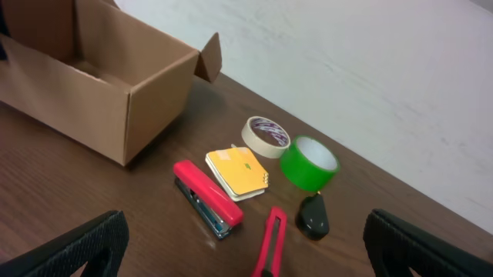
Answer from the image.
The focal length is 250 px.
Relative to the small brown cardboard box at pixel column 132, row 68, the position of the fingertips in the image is lower.
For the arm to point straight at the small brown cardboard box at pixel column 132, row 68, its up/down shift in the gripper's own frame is 0.011 m up.
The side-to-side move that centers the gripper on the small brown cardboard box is 0.169 m to the left.
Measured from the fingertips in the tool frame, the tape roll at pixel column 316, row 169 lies 0.109 m to the right, 0.133 m down and 0.258 m forward.
